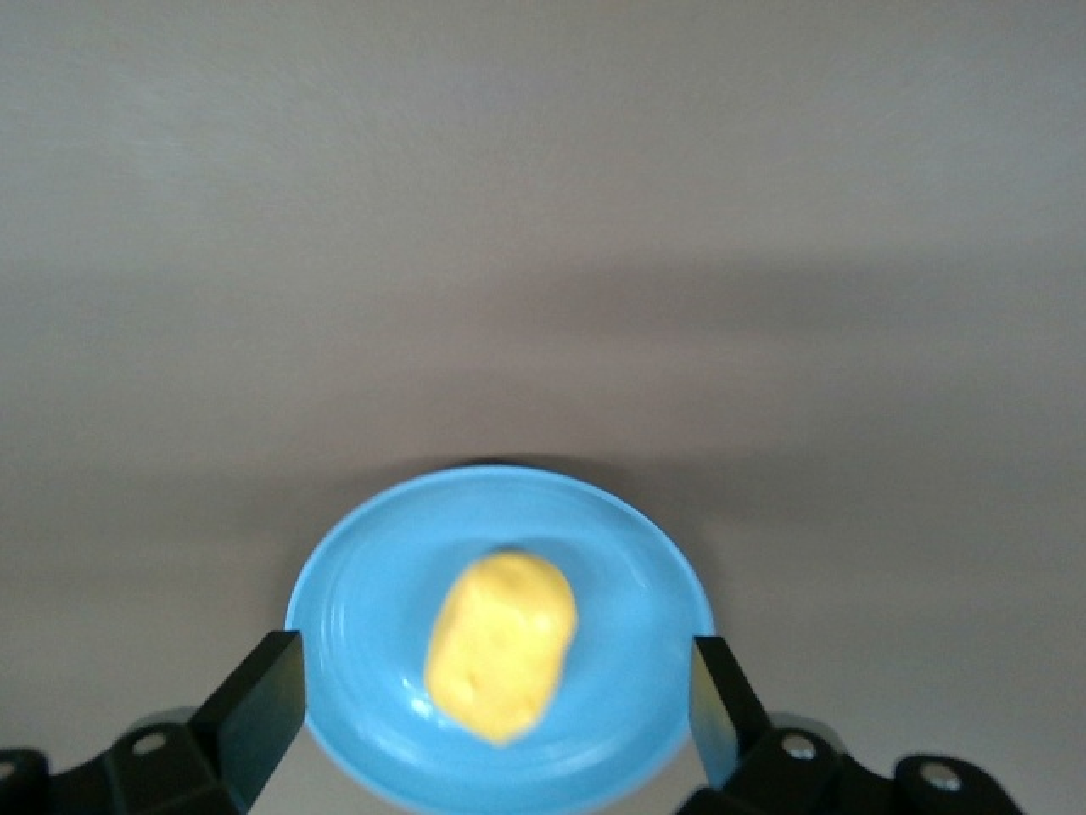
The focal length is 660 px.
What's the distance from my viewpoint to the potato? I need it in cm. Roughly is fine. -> 26 cm.
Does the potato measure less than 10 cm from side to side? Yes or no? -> Yes.
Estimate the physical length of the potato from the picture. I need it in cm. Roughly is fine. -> 8 cm.
